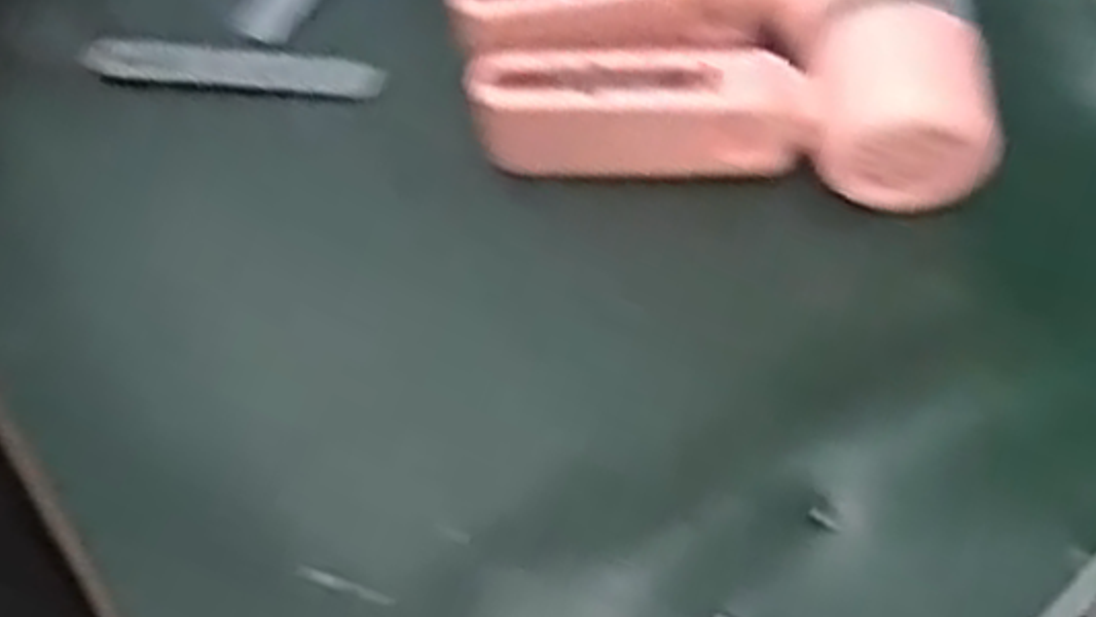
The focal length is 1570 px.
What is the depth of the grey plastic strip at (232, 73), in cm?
55.0
